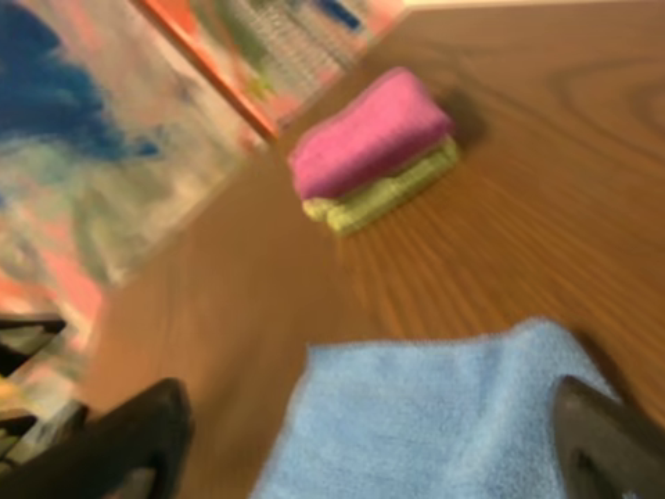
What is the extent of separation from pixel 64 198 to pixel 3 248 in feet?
0.630

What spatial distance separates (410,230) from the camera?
375mm

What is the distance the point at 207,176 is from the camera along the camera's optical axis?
113.3 centimetres

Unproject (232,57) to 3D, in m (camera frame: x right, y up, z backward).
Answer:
(-0.222, 0.429, -1.015)

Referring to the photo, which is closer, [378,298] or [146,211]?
[378,298]

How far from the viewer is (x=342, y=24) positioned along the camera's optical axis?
3.352 feet

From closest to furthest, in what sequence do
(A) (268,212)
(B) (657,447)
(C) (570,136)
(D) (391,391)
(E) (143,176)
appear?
(B) (657,447)
(D) (391,391)
(C) (570,136)
(A) (268,212)
(E) (143,176)

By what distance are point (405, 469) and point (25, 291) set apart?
1.223 meters

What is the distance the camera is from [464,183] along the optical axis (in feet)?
1.198

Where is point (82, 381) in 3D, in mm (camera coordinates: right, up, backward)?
(-369, -196, -689)

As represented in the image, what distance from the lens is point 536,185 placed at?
1.011 ft

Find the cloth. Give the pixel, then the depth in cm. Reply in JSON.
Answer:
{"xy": [450, 417], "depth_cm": 24.2}

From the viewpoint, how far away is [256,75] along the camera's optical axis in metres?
1.043

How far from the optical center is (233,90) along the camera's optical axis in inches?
41.35

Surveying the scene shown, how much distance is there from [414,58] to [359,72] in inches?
5.87

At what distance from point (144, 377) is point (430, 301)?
1.283 ft

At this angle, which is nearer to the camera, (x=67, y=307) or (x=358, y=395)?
(x=358, y=395)

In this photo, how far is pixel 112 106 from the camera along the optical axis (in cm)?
101.3
